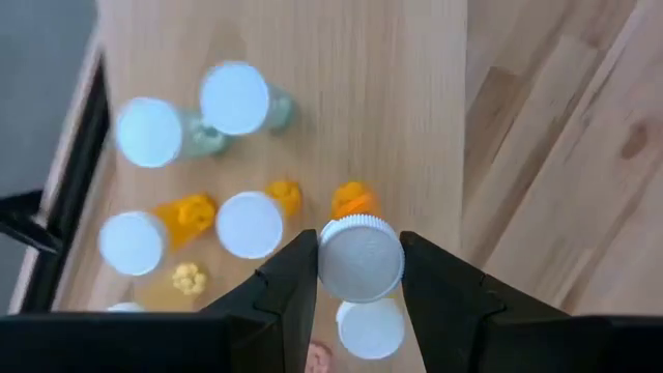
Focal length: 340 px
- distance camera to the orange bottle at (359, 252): 10 cm
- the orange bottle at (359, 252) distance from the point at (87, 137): 36 cm
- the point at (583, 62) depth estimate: 30 cm
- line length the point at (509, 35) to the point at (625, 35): 10 cm
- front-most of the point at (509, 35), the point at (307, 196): the point at (307, 196)
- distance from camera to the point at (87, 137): 34 cm
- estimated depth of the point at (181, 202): 18 cm
